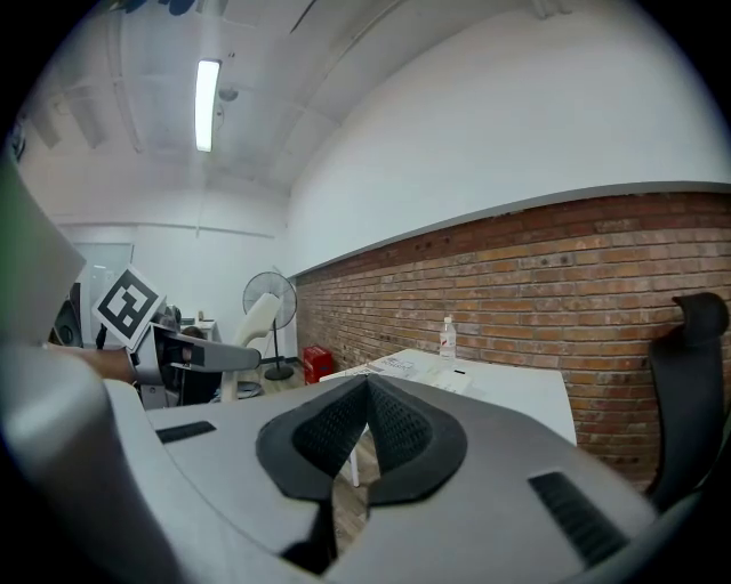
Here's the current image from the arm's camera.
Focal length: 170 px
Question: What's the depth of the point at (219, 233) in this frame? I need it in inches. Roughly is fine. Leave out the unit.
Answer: 86

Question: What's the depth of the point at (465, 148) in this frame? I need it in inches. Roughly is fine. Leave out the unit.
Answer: 24

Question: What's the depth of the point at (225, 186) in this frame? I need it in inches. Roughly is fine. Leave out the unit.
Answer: 86

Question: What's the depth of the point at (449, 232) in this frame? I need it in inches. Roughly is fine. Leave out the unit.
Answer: 34

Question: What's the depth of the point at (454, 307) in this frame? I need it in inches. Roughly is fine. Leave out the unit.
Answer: 33

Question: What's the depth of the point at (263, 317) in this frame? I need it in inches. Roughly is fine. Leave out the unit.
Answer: 8

